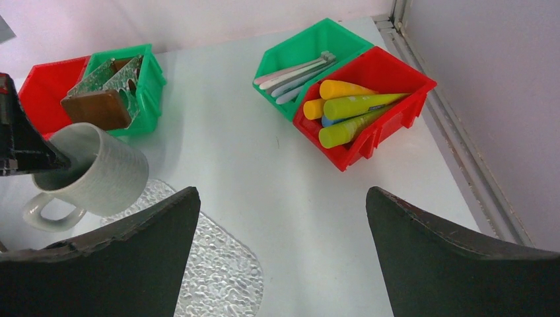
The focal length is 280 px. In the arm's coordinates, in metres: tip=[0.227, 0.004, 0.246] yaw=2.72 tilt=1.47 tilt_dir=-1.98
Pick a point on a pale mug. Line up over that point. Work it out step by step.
Pale mug: at (102, 185)
Going straight down, the gripper lands at: (313, 280)
Error right in the picture ≈ -0.228 m
Error up in the picture ≈ 0.085 m
Picture right, in the arm's axes = (cos(yaw), sin(yaw)) = (cos(2.72), sin(2.72)) = (-0.912, 0.409)
Picture up, in the arm's axes = (-sin(yaw), cos(yaw)) = (-0.409, -0.912)
Move = error right × picture right + error up × picture up = -0.228 × (-0.912, 0.409) + 0.085 × (-0.409, -0.912) = (0.173, -0.171) m
New position = tip + move = (0.227, 0.004) + (0.173, -0.171) = (0.400, -0.167) m
Distance to move = √(0.173² + (-0.171)²) = 0.243 m
Lined up to begin with (within 0.02 m)? 0.243 ≥ 0.02, so no
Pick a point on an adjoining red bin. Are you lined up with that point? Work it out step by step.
Adjoining red bin: at (376, 70)
Going straight down, the gripper lands at: (313, 280)
Error right in the picture ≈ 0.125 m
Error up in the picture ≈ 0.306 m
Picture right, in the arm's axes = (cos(yaw), sin(yaw)) = (cos(2.72), sin(2.72)) = (-0.912, 0.409)
Picture up, in the arm's axes = (-sin(yaw), cos(yaw)) = (-0.409, -0.912)
Move = error right × picture right + error up × picture up = 0.125 × (-0.912, 0.409) + 0.306 × (-0.409, -0.912) = (-0.239, -0.228) m
New position = tip + move = (0.227, 0.004) + (-0.239, -0.228) = (-0.012, -0.224) m
Distance to move = √((-0.239)² + (-0.228)²) = 0.330 m
Lined up (within 0.02 m)? 0.330 ≥ 0.02, so no
